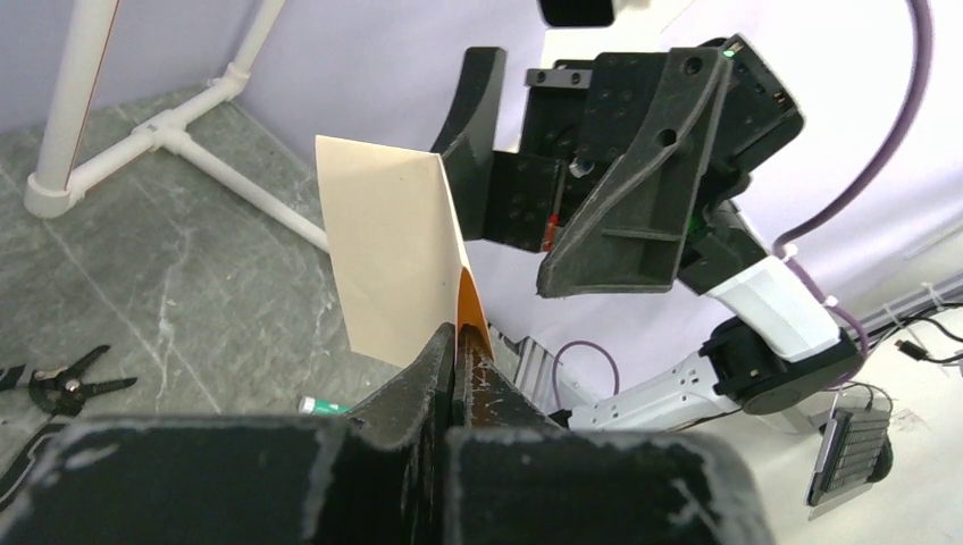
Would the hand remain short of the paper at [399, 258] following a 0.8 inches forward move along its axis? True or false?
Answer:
true
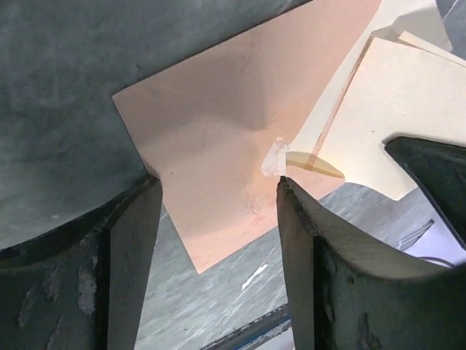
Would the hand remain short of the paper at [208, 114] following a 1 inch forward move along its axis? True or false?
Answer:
false
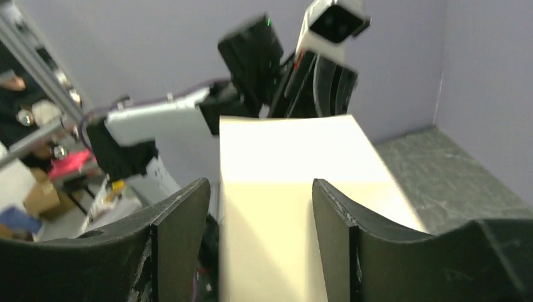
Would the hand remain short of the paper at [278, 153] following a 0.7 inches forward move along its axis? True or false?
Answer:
true
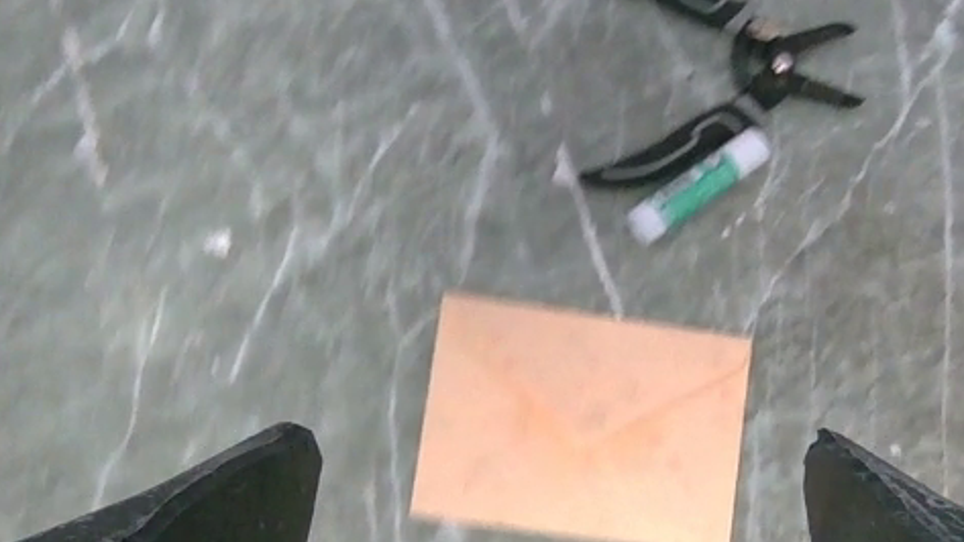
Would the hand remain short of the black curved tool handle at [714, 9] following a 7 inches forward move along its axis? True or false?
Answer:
true
